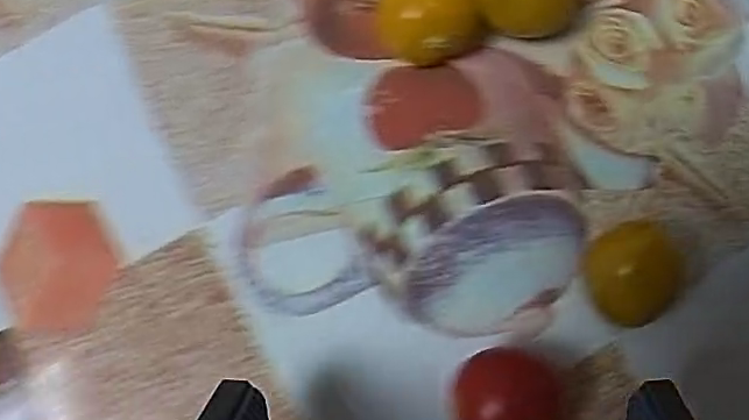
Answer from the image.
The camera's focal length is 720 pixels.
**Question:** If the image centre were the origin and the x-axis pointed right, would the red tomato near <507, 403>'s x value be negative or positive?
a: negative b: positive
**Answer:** b

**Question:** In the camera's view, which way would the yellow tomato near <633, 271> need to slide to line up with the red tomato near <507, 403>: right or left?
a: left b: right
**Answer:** a

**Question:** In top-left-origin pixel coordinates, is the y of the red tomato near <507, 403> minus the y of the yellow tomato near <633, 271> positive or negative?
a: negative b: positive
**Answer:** b

